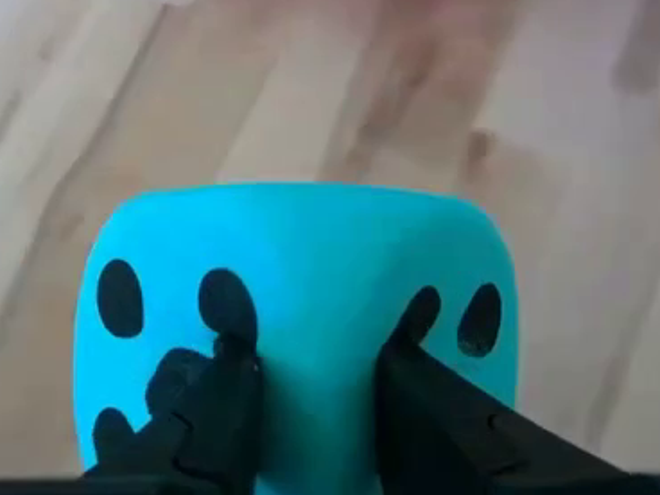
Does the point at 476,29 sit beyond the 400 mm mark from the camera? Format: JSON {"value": false}
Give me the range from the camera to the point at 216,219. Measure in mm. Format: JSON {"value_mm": 105}
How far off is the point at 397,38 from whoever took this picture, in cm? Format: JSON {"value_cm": 25.7}
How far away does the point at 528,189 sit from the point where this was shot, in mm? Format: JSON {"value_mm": 248}
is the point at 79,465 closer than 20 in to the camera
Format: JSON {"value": true}
